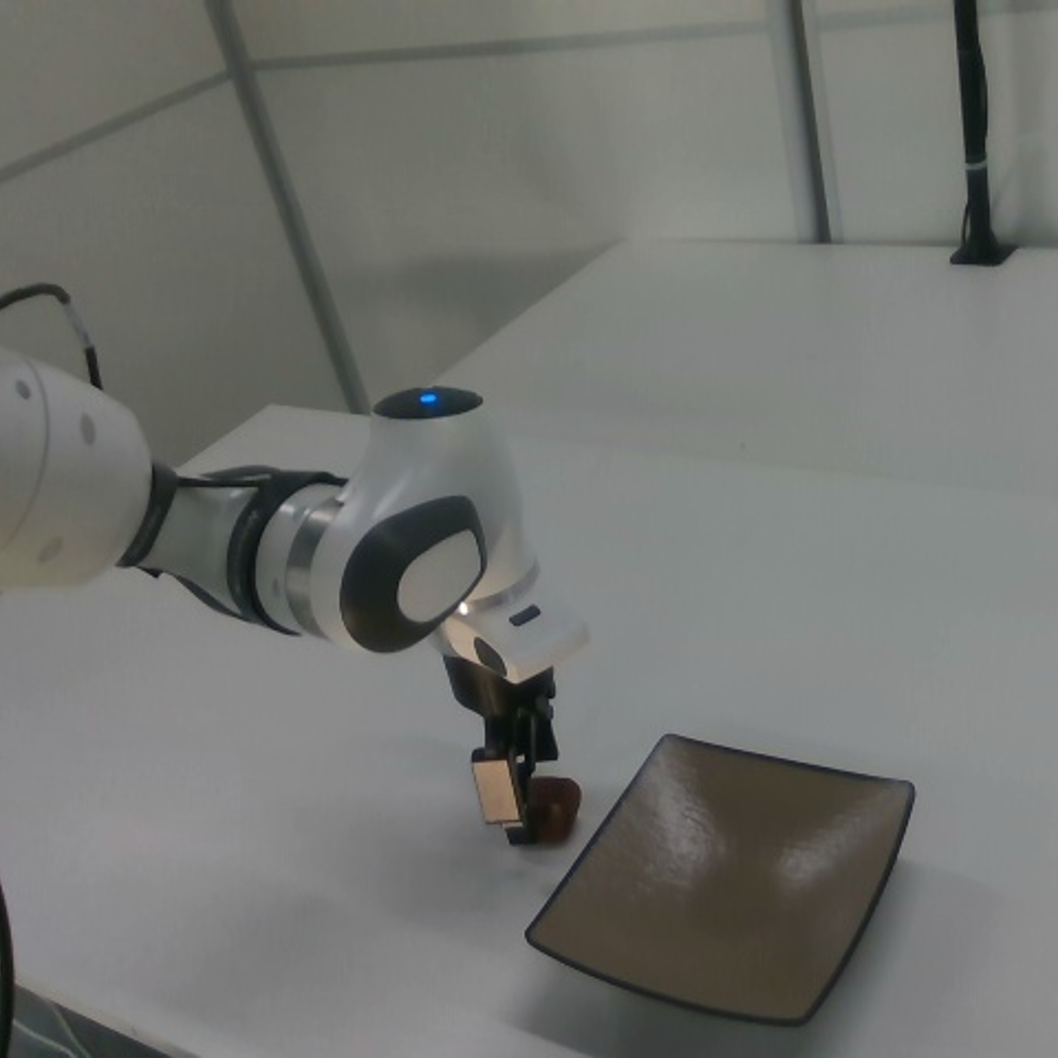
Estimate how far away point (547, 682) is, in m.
0.959
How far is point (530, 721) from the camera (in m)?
0.970
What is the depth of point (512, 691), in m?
0.936
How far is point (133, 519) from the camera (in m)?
0.632
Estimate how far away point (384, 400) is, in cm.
85.4
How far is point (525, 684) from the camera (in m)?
0.940
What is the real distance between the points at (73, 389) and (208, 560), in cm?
22.7
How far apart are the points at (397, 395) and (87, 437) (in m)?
0.271
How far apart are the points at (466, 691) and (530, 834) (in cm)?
12.6
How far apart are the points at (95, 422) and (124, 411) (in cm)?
3.3
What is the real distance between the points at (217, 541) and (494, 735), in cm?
24.0
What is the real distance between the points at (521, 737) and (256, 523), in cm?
25.6
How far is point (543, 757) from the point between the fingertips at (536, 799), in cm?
4.4
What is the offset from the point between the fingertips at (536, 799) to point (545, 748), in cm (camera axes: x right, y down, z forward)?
0.3, -3.4, 3.0
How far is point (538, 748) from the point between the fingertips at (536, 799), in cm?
4.6
